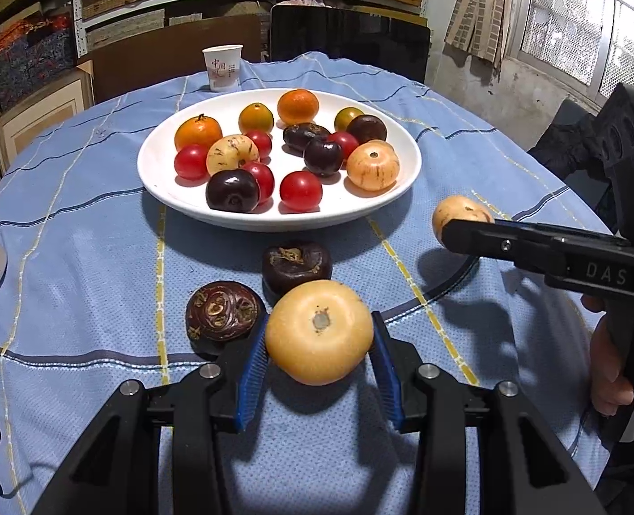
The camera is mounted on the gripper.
- 3D distance between point [96, 330] and the paper cup at [223, 67]: 44.8 centimetres
- the plain tan melon at [319, 331]–point [139, 430] distance: 6.9 centimetres
- Distance (point [448, 338], point [427, 61]): 188.0 centimetres
- camera range to point [96, 330]: 12.3 centimetres
- depth to the paper cup at [223, 67]: 37.2 centimetres
